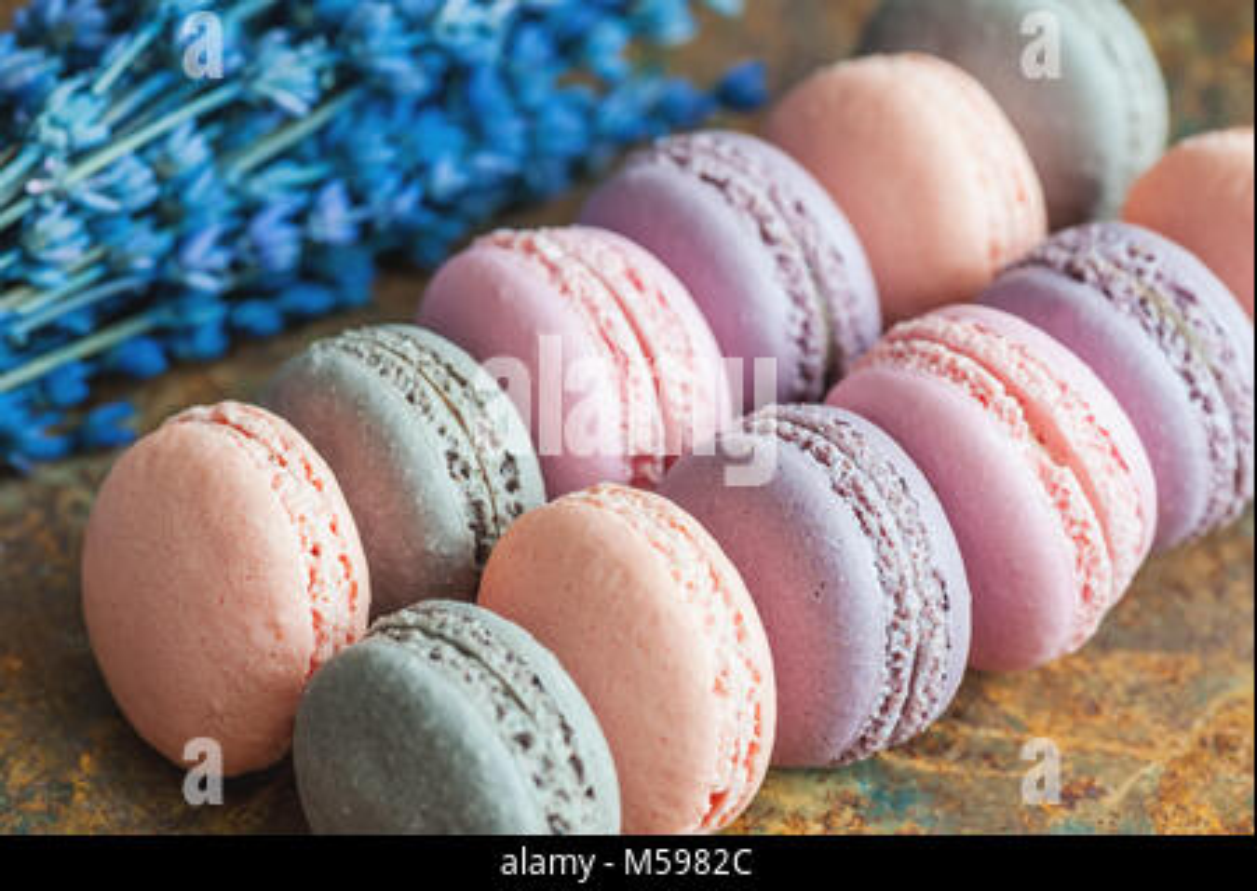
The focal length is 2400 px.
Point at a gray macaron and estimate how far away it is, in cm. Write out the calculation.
Pixel: (451, 735)
Edges: (297, 716), (610, 755)
Apparent span = √((610 - 297)² + (755 - 716)²) = 315 px
Physical span ≈ 3.5 cm
Depth = focal length · physical span / apparent span = 2400 · 3.5 / 315 = 26.7 cm
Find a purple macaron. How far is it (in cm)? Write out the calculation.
Pixel: (836, 576)
Edges: (769, 409), (903, 741)
Apparent span = √((903 - 769)² + (741 - 409)²) = 358 px
Physical span ≈ 4.5 cm
Depth = focal length · physical span / apparent span = 2400 · 4.5 / 358 = 30.2 cm
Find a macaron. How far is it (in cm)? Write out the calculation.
Pixel: (222, 582)
Edges: (224, 772), (233, 403)
Apparent span = √((233 - 224)² + (772 - 403)²) = 369 px
Physical span ≈ 4.5 cm
Depth = focal length · physical span / apparent span = 2400 · 4.5 / 369 = 29.3 cm
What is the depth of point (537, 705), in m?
0.27
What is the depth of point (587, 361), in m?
0.32
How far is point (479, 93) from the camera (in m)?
0.39
